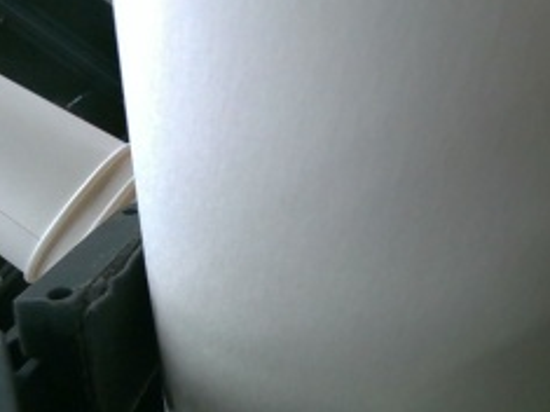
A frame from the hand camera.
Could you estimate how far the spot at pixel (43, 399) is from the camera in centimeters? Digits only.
7
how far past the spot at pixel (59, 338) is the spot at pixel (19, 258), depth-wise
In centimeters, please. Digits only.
19
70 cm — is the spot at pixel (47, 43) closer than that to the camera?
no
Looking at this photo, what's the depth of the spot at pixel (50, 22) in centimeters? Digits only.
173
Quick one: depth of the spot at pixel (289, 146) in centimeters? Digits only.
5
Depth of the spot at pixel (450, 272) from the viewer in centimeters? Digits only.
5
